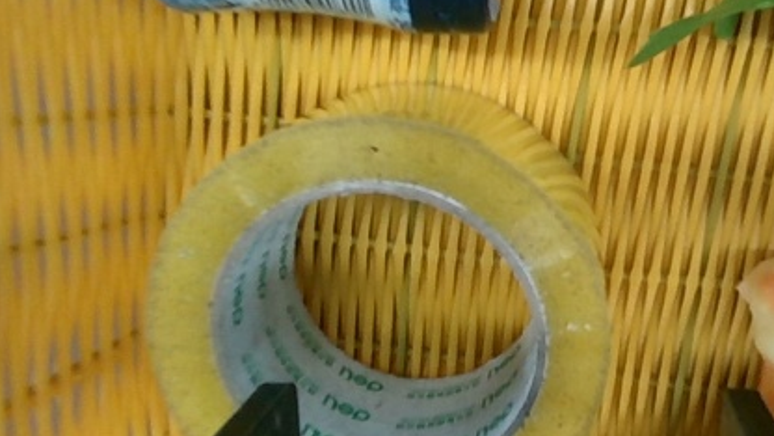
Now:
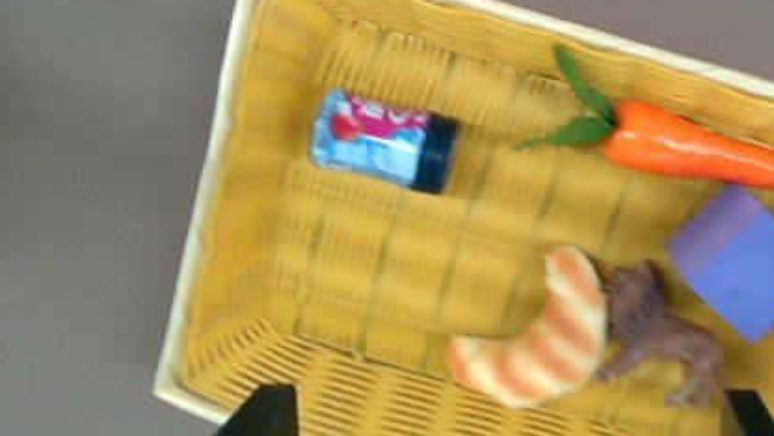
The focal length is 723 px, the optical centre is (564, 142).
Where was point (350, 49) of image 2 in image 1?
out of view
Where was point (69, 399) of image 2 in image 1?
out of view
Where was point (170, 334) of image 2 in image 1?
out of view
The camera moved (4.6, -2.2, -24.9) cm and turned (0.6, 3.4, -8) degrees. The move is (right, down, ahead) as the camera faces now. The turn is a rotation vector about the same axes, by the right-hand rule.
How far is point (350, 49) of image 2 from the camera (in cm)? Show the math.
In image 1: out of view, so can't triangulate
Depth by eye: about 44.2 cm
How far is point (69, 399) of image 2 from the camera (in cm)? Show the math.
In image 1: out of view, so can't triangulate
Depth by eye: about 48.9 cm
